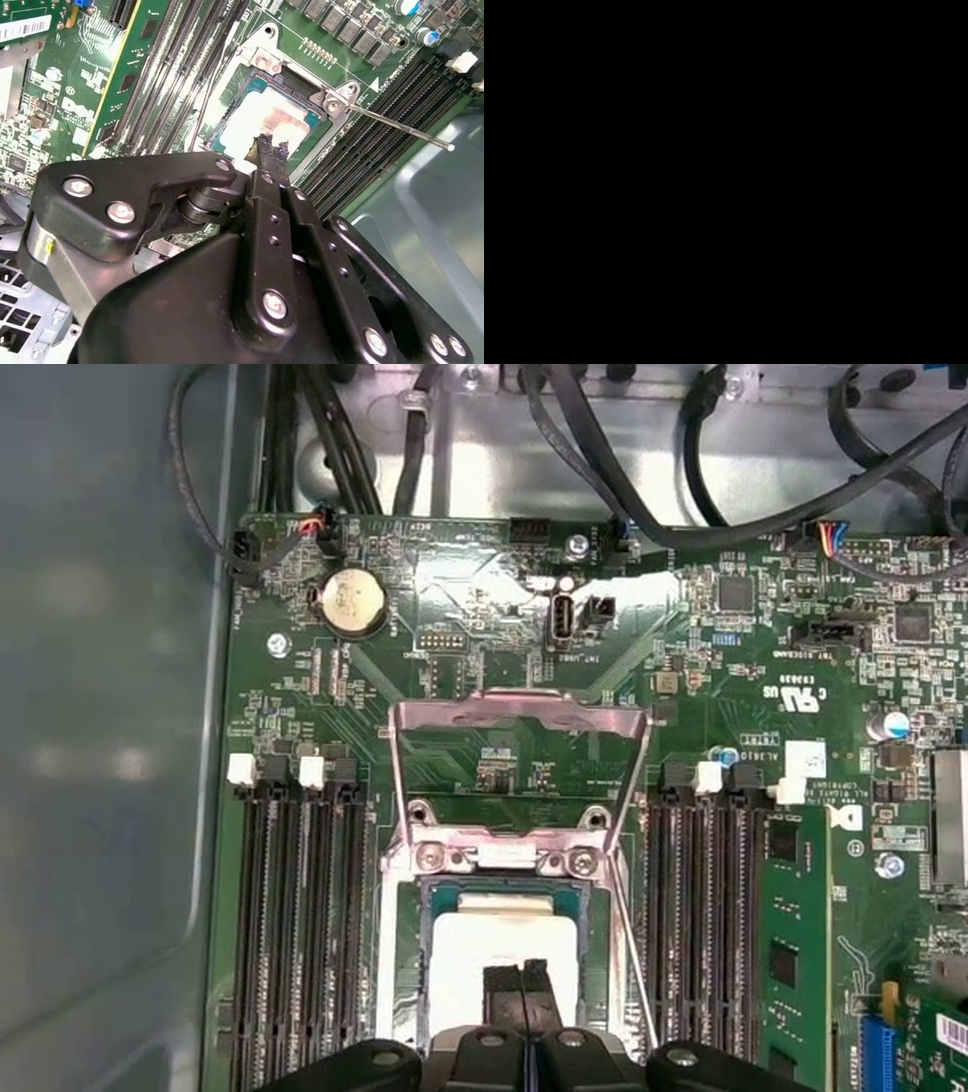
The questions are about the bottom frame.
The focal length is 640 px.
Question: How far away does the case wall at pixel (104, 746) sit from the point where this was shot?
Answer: About 14.2 cm from the camera.

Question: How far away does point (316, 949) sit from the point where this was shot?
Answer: About 19.0 cm from the camera.

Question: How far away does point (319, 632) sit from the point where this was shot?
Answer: About 20.2 cm from the camera.

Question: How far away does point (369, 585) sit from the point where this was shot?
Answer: About 19.8 cm from the camera.

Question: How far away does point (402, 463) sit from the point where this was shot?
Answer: About 22.5 cm from the camera.

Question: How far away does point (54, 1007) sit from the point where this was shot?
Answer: About 12.6 cm from the camera.

